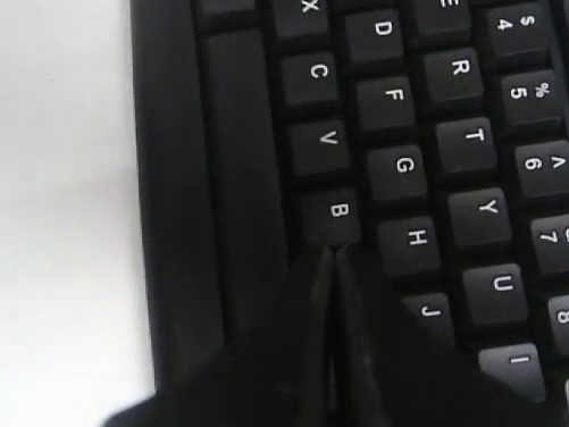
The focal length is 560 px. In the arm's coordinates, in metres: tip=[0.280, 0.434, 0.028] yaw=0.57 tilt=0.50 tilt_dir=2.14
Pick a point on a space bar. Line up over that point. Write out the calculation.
Space bar: pixel (236, 136)
Spot straight below the gripper: (331, 305)
Error right in the picture ≈ -0.026 m
Error up in the picture ≈ 0.043 m
Picture right, in the arm's axes = (cos(yaw), sin(yaw)) = (cos(0.57), sin(0.57)) = (0.842, 0.540)
Picture up, in the arm's axes = (-sin(yaw), cos(yaw)) = (-0.540, 0.842)
Move = error right × picture right + error up × picture up = -0.026 × (0.842, 0.540) + 0.043 × (-0.540, 0.842) = (-0.045, 0.022) m
Target = tip + move = (0.280, 0.434) + (-0.045, 0.022) = (0.235, 0.456) m
Distance to move = √((-0.045)² + 0.022²) = 0.050 m
Lined up before moving (within 0.02 m)? 0.050 ≥ 0.02, so no
